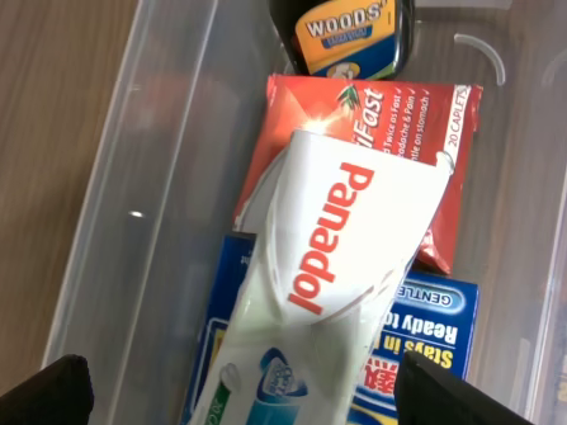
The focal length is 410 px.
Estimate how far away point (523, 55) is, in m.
0.177
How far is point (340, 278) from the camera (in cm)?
12.2
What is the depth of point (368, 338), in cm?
12.0
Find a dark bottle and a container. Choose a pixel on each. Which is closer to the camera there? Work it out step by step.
Dark bottle: pixel (346, 37), depth ≈ 15.3 cm
Container: pixel (547, 50), depth ≈ 17.4 cm
Comparison: 15.3 < 17.4
Closer to the camera: dark bottle
